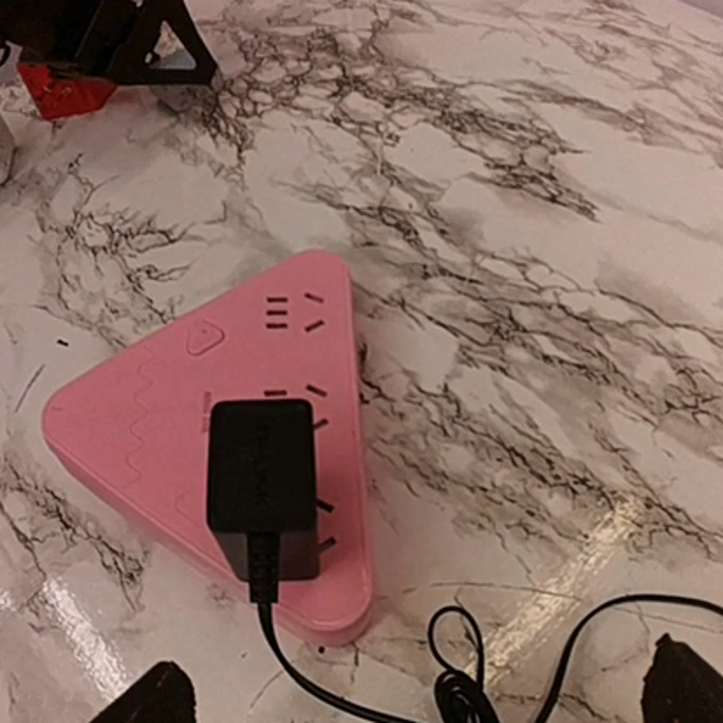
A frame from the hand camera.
### Without touching the camera, which way should the pink triangular power strip located at (158, 415) be moved sideways so that it's centred horizontally in the frame?
right

### In which horizontal direction in the image should the gripper be moved to increase its clearance from the black plug located at (265, 484)?
right

### moving the gripper 20 millimeters forward: do the fingertips end up short of the black plug located at (265, 484)?
yes

